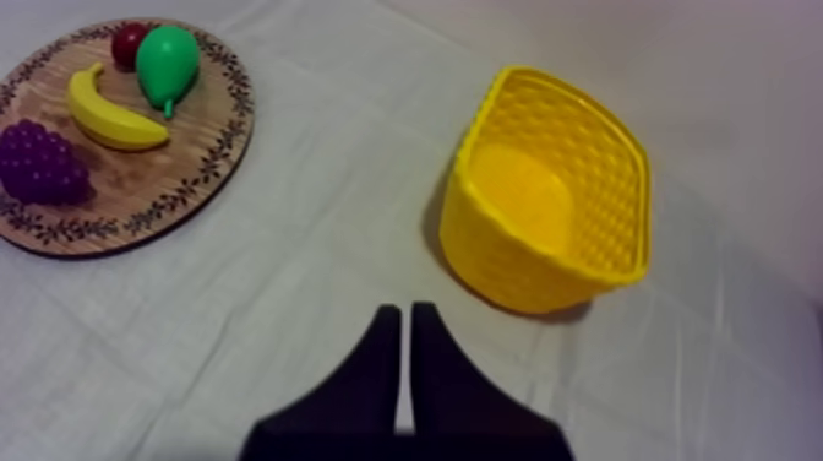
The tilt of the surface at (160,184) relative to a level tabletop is 12 deg.
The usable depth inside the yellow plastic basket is 10.4 centimeters.
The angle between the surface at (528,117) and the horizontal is 84 deg.
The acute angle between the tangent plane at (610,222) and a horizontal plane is 73 deg.
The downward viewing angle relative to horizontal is 54 deg.
